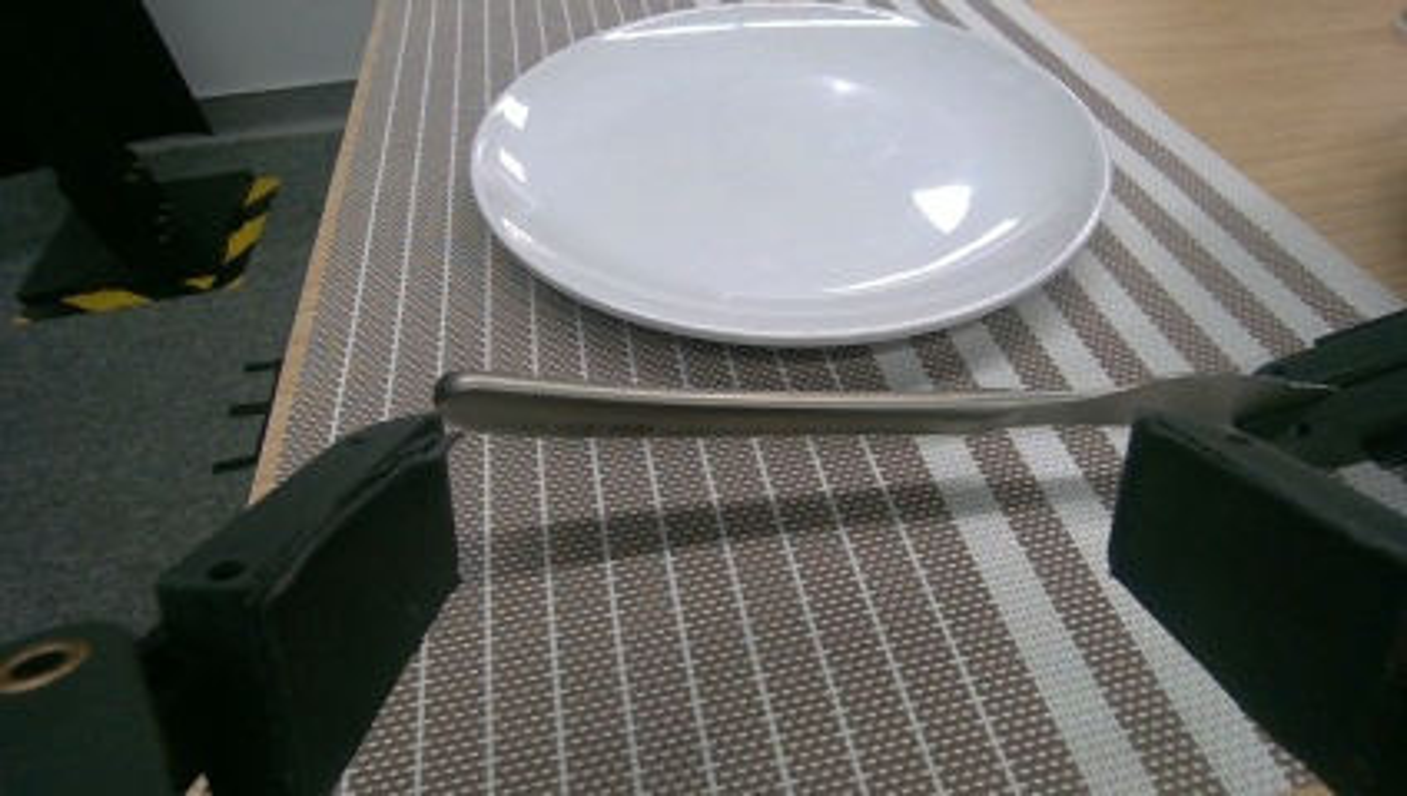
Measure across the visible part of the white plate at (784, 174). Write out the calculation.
True span ~ 19.0 cm
Edges: (472, 175), (1106, 175)
Span in the image = 1106 - 472 = 634 px
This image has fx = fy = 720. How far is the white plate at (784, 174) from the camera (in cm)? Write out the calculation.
Distance from the camera = focal length * true span / span in the image = 720 * 19.0 / 634 = 21.6 cm
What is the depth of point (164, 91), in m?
1.147
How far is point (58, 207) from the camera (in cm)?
130.6
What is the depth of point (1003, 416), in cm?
15.8
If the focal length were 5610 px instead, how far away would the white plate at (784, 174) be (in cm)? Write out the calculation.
Distance from the camera = focal length * true span / span in the image = 5610 * 19.0 / 634 = 168.1 cm
